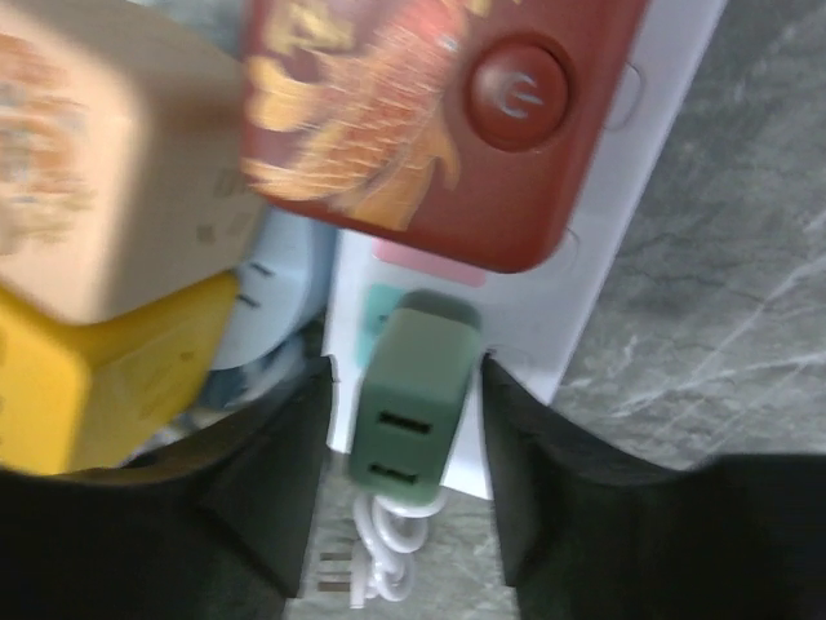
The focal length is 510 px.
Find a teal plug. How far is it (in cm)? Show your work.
Location: (429, 345)
Edges: (382, 495), (443, 296)
Size in the image = √((443 - 382)² + (495 - 296)²) = 208 px
Actual size ≈ 5.9 cm
Depth = focal length · actual size / size in the image = 510 · 5.9 / 208 = 14.5 cm
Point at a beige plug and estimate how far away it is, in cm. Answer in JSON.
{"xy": [127, 206], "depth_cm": 9.5}
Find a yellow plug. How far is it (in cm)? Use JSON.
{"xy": [87, 390], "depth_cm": 11.4}
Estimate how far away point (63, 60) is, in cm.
8.6
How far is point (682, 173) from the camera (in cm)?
15.2
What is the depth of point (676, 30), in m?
0.111
